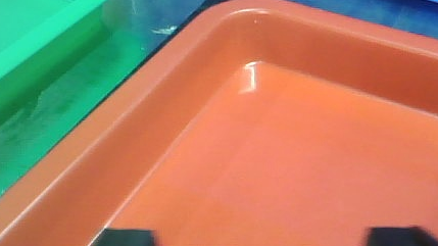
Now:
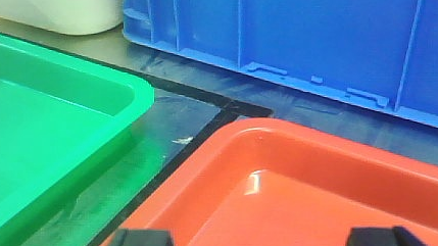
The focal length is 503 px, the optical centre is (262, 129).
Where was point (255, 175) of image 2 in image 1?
[250, 67]
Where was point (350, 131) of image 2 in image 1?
[363, 16]
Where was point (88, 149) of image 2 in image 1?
[46, 36]
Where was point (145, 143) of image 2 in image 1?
[120, 34]
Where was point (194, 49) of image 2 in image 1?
out of view
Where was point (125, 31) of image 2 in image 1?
out of view
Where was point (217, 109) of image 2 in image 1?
out of view
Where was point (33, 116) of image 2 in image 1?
out of view
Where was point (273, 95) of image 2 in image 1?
out of view
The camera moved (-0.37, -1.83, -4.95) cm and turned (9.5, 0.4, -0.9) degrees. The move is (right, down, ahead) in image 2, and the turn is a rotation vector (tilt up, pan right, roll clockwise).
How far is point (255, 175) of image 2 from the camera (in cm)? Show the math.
Same point in image 1: (250, 67)
Lens distortion: small
Corrected for the turn = (250, 67) rotated by (-9.5, -0.4, 0.9) degrees = (247, 151)
Parallax in y = 151 − 175 = -24 px
Pixels from centre = 151 − 129 = 22 px
Depth = (focal length × move down − pixels from centre × move ahead) ÷ parallax = (503 × (-1.83) − 22 × (-4.95)) ÷ (-24) = (-920.49 − (-108.9)) ÷ (-24) = -811.59 ÷ (-24) = 33.8 cm
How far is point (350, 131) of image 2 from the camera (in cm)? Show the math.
Same point in image 1: (363, 16)
Lens distortion: small
Corrected for the turn = (363, 16) rotated by (-9.5, -0.4, 0.9) degrees = (358, 103)
Parallax in y = 103 − 131 = -28 px
Pixels from centre = 103 − 129 = -26 px
Depth = (focal length × move down − pixels from centre × move ahead) ÷ parallax = (503 × (-1.83) − (-26) × (-4.95)) ÷ (-28) = (-920.49 − 128.7) ÷ (-28) = -1049.19 ÷ (-28) = 37.5 cm
